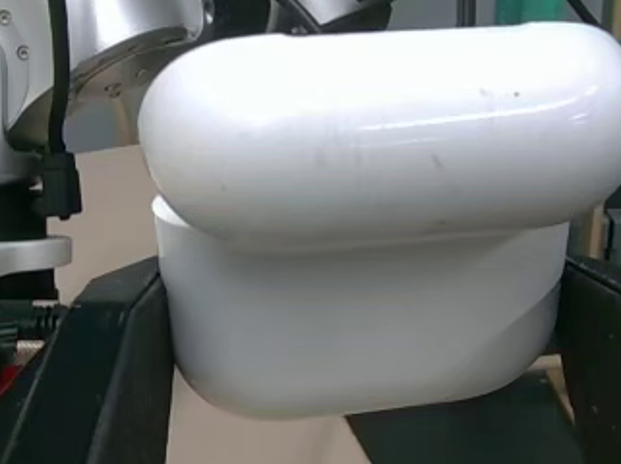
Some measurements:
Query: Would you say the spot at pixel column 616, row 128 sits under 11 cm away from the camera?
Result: yes
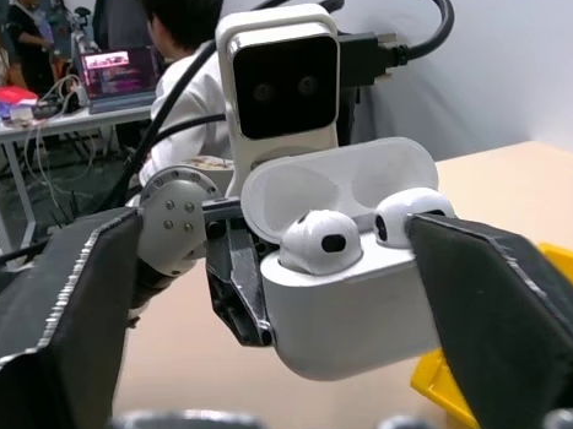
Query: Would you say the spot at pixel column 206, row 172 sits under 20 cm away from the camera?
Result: no
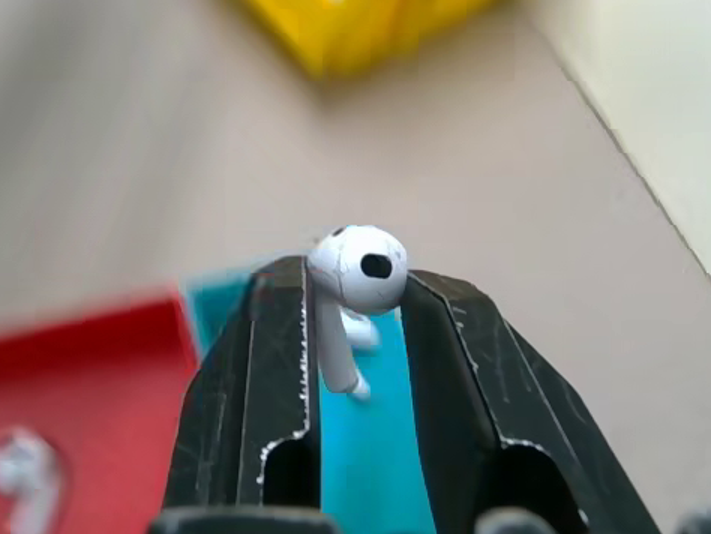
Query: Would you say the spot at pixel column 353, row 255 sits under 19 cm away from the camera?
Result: yes
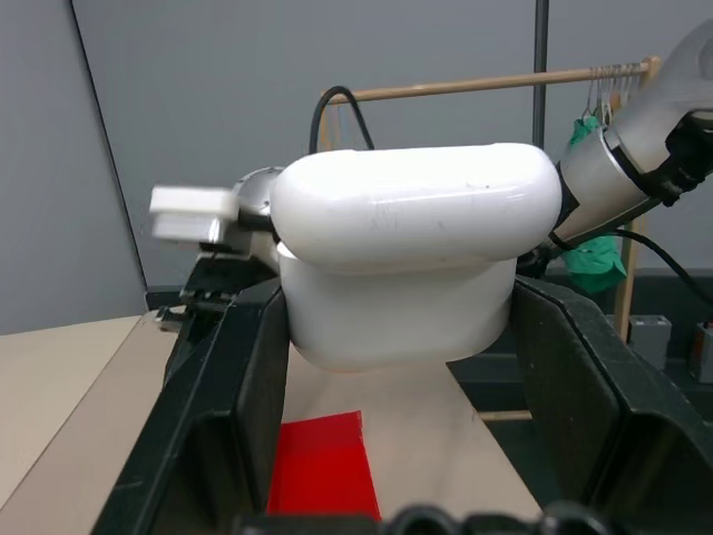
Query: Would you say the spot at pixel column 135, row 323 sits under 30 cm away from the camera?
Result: no
